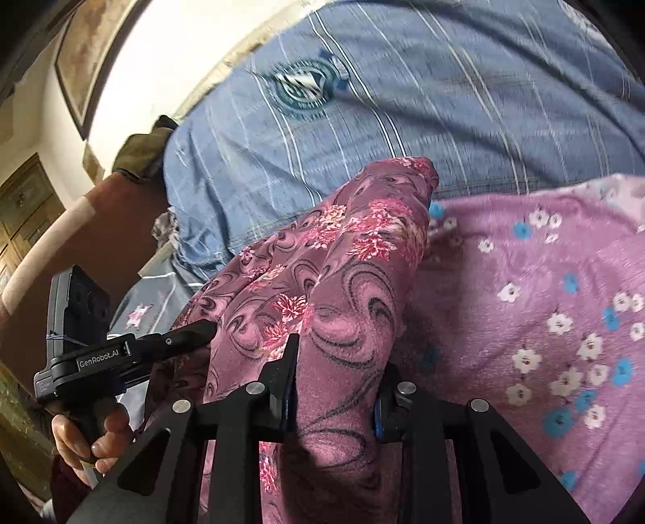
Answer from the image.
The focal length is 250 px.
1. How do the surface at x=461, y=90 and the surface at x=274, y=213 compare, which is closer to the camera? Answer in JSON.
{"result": "surface at x=461, y=90"}
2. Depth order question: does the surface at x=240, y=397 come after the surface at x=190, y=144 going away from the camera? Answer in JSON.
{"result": false}
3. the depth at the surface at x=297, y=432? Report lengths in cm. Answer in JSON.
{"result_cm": 6.9}
